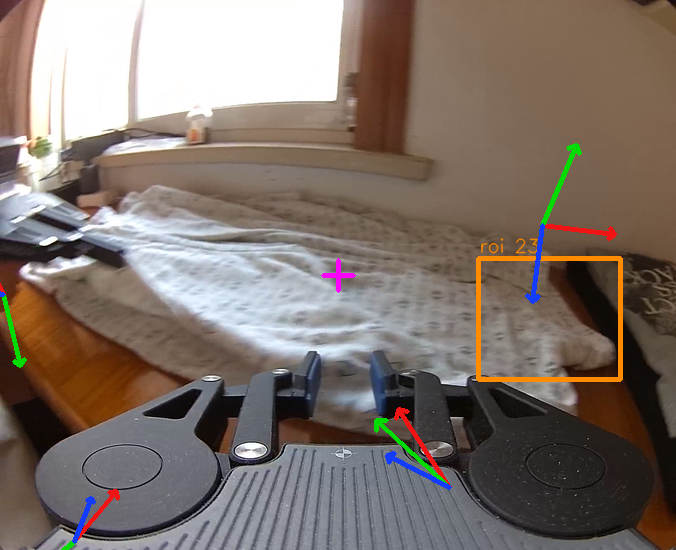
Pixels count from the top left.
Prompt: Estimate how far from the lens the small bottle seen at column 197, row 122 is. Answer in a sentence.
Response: The distance from the camera to the small bottle seen at column 197, row 122 is 50.0 cm.

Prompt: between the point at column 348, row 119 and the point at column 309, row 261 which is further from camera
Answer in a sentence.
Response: Comparing the point at column 348, row 119 with the point at column 309, row 261, the object at greater depth is the point at column 348, row 119.

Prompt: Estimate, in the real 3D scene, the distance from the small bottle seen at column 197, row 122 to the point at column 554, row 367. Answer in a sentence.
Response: The point at column 554, row 367 lies at a distance from the small bottle seen at column 197, row 122 of about 64.8 cm.

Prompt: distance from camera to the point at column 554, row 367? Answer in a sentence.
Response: Along the camera's viewing axis, the point at column 554, row 367 is 17.6 cm out.

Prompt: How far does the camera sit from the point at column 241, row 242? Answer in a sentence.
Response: The estimated depth of the point at column 241, row 242 from the camera is 35.8 cm.

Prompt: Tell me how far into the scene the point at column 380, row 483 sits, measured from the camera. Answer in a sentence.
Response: The point at column 380, row 483 appears at a camera distance of 4.7 cm.

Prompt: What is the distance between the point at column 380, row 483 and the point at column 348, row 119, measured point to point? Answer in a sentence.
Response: A straight line from the point at column 380, row 483 to the point at column 348, row 119 would be 55.5 cm long.

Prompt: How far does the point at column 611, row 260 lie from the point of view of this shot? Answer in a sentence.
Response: Looking through the camera, the point at column 611, row 260 is about 30.9 cm away.

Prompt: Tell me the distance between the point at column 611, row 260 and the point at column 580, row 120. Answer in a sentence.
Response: Measured in 3D, the distance from the point at column 611, row 260 to the point at column 580, row 120 is 19.3 cm.

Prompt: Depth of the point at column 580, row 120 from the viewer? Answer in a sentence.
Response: The point at column 580, row 120 lies at roughly 28.6 cm from the camera.

